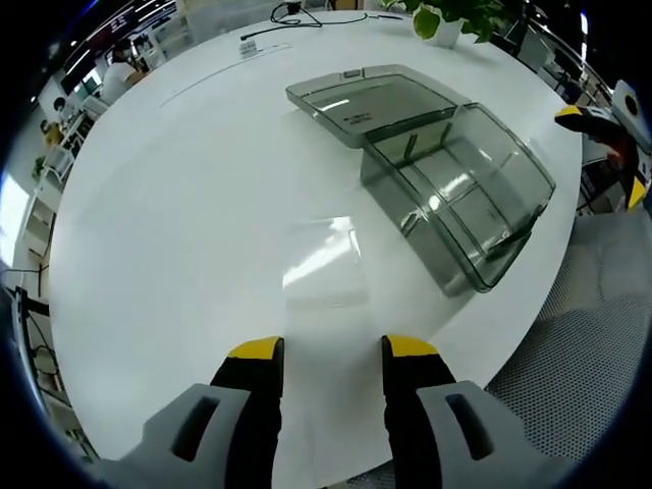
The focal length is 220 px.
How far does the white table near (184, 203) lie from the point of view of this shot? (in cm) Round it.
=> 16 cm.
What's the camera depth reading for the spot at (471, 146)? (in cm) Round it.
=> 18 cm.
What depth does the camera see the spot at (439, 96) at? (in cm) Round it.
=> 18 cm.
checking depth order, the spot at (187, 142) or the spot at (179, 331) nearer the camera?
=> The spot at (179, 331).
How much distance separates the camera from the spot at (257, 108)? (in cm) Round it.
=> 21 cm.
